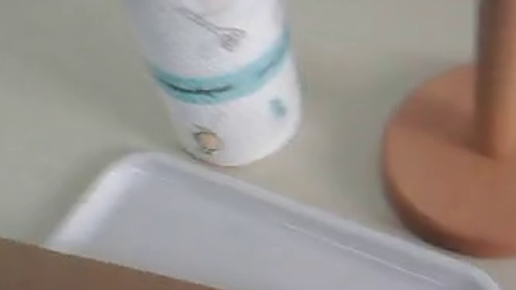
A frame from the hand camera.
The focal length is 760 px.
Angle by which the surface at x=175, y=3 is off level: 86°
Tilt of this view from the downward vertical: 42°
